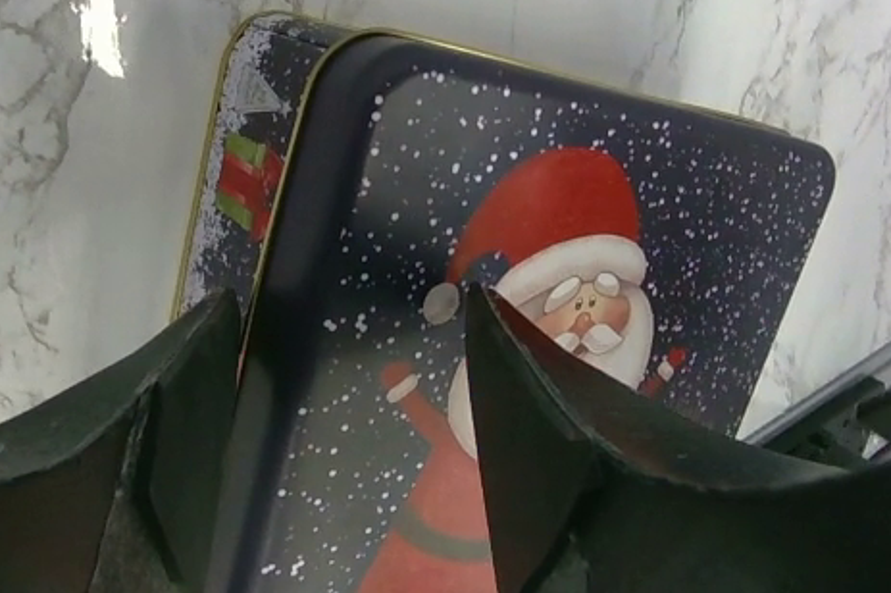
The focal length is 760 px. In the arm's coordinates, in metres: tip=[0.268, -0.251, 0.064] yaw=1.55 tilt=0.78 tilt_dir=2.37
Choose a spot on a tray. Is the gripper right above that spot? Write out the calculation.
Tray: at (447, 168)
Spot straight below the gripper: (349, 309)
Error right in the picture ≈ 0.014 m
Error up in the picture ≈ 0.029 m
Picture right, in the arm's axes = (cos(yaw), sin(yaw)) = (cos(1.55), sin(1.55)) = (0.021, 1.000)
Picture up, in the arm's axes = (-sin(yaw), cos(yaw)) = (-1.000, 0.021)
Move = error right * picture right + error up * picture up = 0.014 * (0.021, 1.000) + 0.029 * (-1.000, 0.021) = (-0.029, 0.015) m
Target = tip + move = (0.268, -0.251) + (-0.029, 0.015) = (0.239, -0.236) m
Length of the move = sqrt((-0.029)^2 + 0.015^2) = 0.033 m
Lined up (within 0.02 m)? 0.033 >= 0.02, so no
